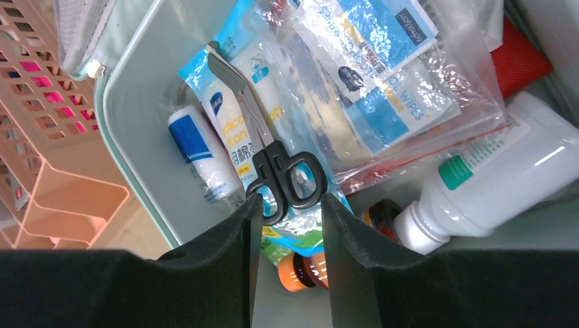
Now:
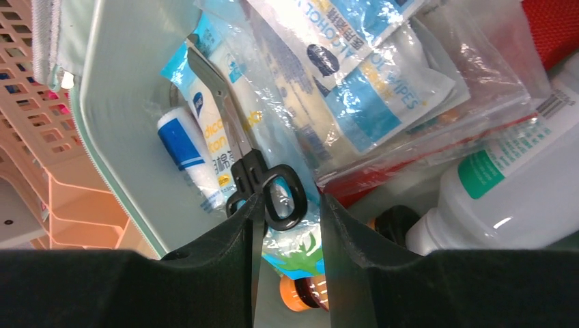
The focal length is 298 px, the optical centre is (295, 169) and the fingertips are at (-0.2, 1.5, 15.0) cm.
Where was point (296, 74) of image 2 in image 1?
[316, 86]
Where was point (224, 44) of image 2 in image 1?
[248, 49]
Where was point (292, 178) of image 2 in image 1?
[314, 163]
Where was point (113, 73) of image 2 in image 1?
[140, 69]
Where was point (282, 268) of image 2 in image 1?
[296, 247]
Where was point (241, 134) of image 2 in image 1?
[263, 128]
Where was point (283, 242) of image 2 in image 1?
[299, 222]
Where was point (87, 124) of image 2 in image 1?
[106, 113]
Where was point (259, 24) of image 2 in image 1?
[288, 42]
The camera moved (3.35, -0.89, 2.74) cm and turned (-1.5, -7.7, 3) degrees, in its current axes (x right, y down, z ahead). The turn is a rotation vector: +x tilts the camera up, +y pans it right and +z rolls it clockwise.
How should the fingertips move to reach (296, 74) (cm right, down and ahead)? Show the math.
Same point in image 1: (316, 86)
Lens distortion: small
With the camera's turn undone = (316, 86) rotated by (1.5, 7.7, -3) degrees = (352, 74)
Shift in x = 352 - 296 = 56 px
Pixels from centre = 352 - 295 = 57 px
Depth = (focal length × move right - pixels from centre × move ahead) / shift = (298 × 3.35 - 57 × 2.74) / 56 = (998.3 - 156.18) / 56 = 842.12 / 56 = 15.0 cm
Right of the camera = (x - centre x) × depth / focal length = (296 - 295) × 15.0 / 298 = 0.1 cm
Down from the camera = (y - centre y) × depth / focal length = (74 - 169) × 15.0 / 298 = -4.8 cm
Offset = (right, down, depth) - fingertips = (0.1, -4.8, 15.0) - (-0.2, 1.5, 15.0) = (0.3, -6.3, 0.0) cm
Is that point where the fingertips would close? no
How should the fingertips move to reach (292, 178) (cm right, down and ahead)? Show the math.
Same point in image 1: (314, 163)
Lens distortion: small
With the camera's turn undone = (314, 163) rotated by (1.5, 7.7, -3) degrees = (354, 153)
Shift in x = 354 - 292 = 62 px
Pixels from centre = 354 - 295 = 59 px
Depth = (focal length × move right - pixels from centre × move ahead) / shift = (298 × 3.35 - 59 × 2.74) / 62 = (998.3 - 161.66) / 62 = 836.64 / 62 = 13.5 cm
Right of the camera = (x - centre x) × depth / focal length = (292 - 295) × 13.5 / 298 = -0.1 cm
Down from the camera = (y - centre y) × depth / focal length = (178 - 169) × 13.5 / 298 = 0.4 cm
Offset = (right, down, depth) - fingertips = (-0.1, 0.4, 13.5) - (-0.2, 1.5, 15.0) = (0.1, -1.1, -1.5) cm
Is that point where the fingertips would close? no
